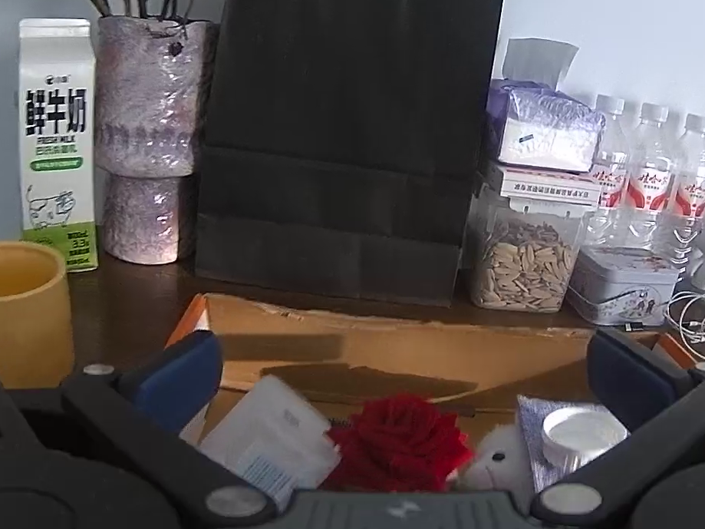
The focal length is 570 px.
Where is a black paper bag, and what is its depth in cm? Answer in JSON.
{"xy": [351, 77], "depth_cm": 50.7}
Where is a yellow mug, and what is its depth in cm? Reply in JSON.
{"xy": [6, 309], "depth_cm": 27.4}
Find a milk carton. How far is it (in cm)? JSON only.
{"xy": [57, 53], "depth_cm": 42.3}
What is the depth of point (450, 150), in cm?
52.1
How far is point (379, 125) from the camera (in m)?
0.516
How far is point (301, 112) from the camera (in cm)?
51.0
